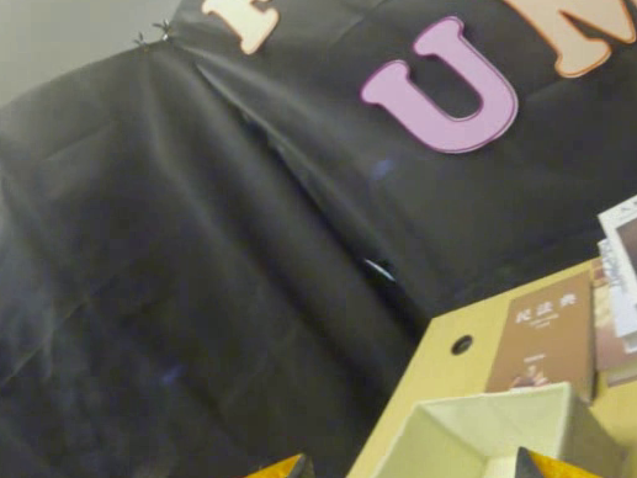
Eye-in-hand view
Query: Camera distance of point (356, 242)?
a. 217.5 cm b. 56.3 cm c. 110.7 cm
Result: c
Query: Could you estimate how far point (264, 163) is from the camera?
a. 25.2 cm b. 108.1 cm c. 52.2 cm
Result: b
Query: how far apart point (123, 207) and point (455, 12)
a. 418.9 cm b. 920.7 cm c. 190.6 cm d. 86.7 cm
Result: d
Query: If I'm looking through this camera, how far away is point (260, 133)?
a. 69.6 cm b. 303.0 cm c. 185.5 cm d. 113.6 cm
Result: d
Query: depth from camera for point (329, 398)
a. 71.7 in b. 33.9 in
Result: b
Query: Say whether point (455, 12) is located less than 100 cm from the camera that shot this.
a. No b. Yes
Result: b
